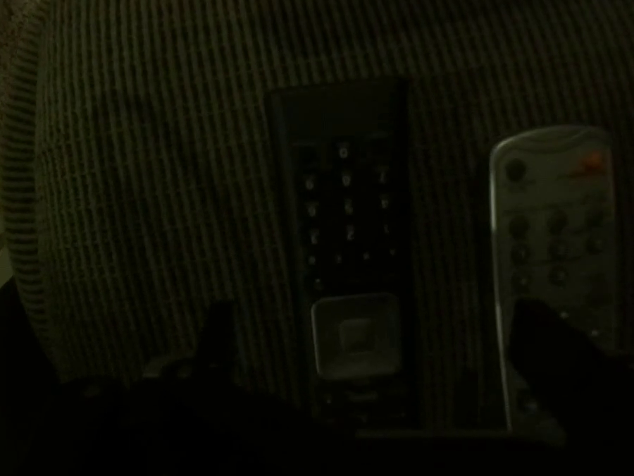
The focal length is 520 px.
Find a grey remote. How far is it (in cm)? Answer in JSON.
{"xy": [554, 204], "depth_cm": 19.3}
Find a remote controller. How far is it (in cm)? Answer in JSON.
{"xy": [346, 226], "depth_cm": 19.0}
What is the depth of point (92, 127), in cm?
22.0
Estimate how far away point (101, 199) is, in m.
0.221
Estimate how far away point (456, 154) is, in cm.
21.0
